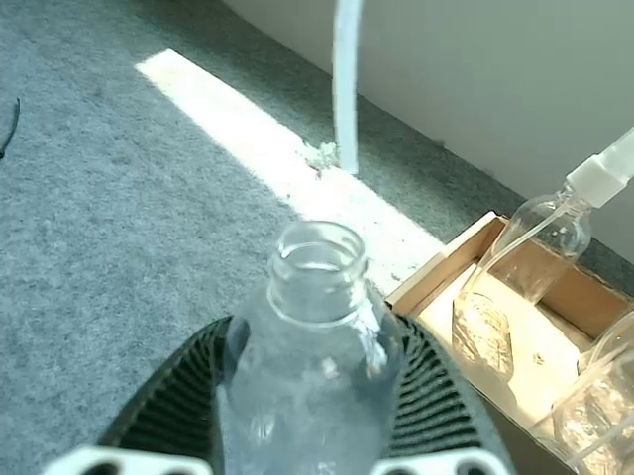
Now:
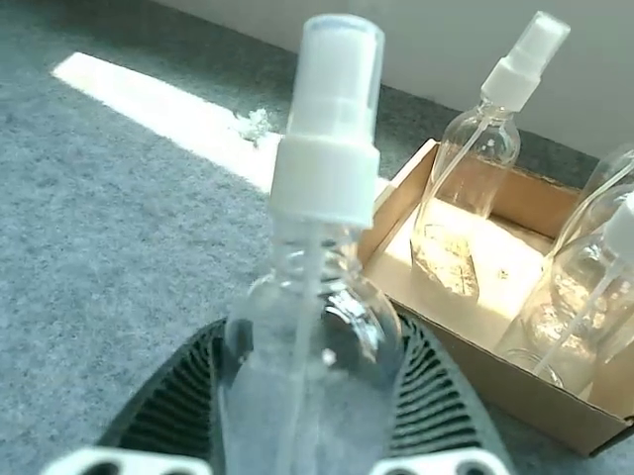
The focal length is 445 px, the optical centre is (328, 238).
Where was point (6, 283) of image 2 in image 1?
[65, 245]
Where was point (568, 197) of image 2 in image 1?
[617, 301]
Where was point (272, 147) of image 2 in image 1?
[334, 181]
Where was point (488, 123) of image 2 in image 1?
[565, 211]
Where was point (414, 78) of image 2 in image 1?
[477, 150]
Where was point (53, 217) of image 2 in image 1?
[121, 194]
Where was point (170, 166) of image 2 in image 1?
[237, 174]
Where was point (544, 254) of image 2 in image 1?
[581, 351]
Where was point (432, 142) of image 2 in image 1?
[492, 216]
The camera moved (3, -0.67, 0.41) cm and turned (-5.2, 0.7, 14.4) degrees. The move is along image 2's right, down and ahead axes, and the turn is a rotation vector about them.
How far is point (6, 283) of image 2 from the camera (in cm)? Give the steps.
Match in image 1: (65, 245)
Lens distortion: small
Without the rotation = (65, 245) rotated by (5.2, -0.7, -14.4) degrees = (64, 271)
Shift in x = 64 - 6 = 58 px
Pixels from centre = 64 - 328 = -264 px
Depth = (focal length × move right - pixels from centre × move ahead) / shift = (445 × 3 - (-264) × 0.41) / 58 = (1335 - (-108.24)) / 58 = 1443.24 / 58 = 24.9 cm
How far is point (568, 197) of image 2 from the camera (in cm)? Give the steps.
Match in image 1: (617, 301)
Lens distortion: small
Without the rotation = (617, 301) rotated by (5.2, -0.7, -14.4) degrees = (610, 188)
Shift in x = 610 - 568 = 42 px
Pixels from centre = 610 - 328 = 282 px
Depth = (focal length × move right - pixels from centre × move ahead) / shift = (445 × 3 - 282 × 0.41) / 42 = (1335 - 115.62) / 42 = 1219.38 / 42 = 29.0 cm
